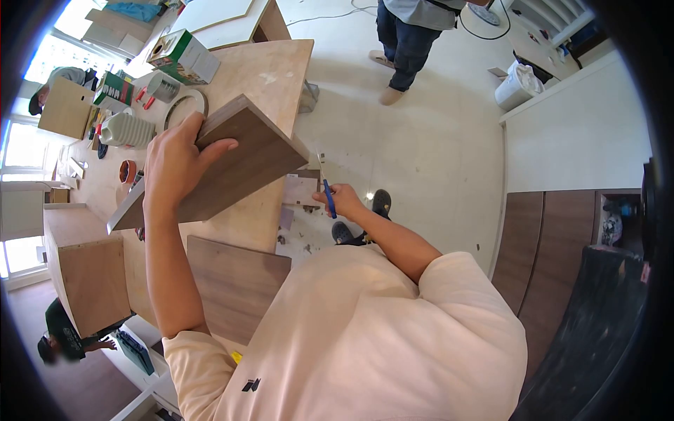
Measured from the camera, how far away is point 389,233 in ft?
1.45

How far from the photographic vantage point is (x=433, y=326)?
0.19 metres

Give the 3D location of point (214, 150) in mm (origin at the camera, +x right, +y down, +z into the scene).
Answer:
(-144, -78, 237)

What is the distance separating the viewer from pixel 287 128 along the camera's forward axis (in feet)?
1.86

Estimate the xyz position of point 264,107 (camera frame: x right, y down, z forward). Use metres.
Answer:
(-0.196, -0.319, 0.582)

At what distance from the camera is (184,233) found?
612mm

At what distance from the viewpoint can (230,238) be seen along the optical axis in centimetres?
59.4

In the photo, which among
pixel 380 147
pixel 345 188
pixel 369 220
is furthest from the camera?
pixel 380 147

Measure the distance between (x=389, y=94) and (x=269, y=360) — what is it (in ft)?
4.78

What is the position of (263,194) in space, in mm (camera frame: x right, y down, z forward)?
(-181, -49, 576)

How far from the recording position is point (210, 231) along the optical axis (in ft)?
1.96

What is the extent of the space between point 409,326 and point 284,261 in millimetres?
425

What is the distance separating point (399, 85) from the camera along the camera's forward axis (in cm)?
112.9

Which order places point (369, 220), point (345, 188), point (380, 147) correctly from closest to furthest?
1. point (369, 220)
2. point (345, 188)
3. point (380, 147)

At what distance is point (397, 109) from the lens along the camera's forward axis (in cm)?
126.5

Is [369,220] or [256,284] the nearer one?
[369,220]

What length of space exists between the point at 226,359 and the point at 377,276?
271mm

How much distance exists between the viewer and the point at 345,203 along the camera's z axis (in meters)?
0.51

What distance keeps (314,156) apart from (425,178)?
0.74 metres

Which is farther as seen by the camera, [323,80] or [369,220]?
[323,80]

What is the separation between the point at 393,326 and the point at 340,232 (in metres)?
1.12

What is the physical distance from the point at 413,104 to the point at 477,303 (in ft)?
4.64
